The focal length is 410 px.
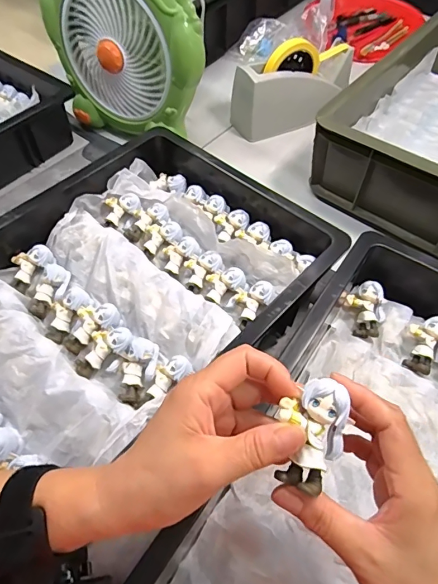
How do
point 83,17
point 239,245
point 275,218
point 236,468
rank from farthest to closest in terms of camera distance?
point 83,17 > point 275,218 > point 239,245 > point 236,468

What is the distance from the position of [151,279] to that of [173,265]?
43 mm

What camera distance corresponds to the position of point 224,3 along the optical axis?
739 millimetres

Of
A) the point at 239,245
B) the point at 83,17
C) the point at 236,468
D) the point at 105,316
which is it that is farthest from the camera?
the point at 83,17

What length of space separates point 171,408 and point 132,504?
0.050 metres

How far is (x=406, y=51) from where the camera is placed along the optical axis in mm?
606

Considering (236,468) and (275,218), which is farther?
(275,218)

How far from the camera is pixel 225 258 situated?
0.483m

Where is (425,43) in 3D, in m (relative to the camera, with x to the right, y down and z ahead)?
(0.323, -0.390, 0.649)

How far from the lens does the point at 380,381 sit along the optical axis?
16.55 inches

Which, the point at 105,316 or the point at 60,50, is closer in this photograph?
the point at 105,316

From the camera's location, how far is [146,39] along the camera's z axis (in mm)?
544

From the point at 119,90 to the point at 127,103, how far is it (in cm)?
2.1

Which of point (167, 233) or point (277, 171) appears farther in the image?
point (277, 171)

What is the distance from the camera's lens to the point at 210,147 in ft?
2.200

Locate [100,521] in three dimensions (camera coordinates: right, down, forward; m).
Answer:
(-0.061, 0.119, 0.214)

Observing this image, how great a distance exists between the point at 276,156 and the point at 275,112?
7.0 cm

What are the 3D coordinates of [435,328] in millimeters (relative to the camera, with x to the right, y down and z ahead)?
(223, 38, 428)

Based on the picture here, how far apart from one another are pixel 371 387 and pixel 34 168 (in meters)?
0.567

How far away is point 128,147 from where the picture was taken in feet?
1.708

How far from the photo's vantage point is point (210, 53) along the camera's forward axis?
2.623ft

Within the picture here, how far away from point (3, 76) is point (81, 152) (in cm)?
21.1

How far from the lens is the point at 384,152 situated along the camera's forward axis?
493mm
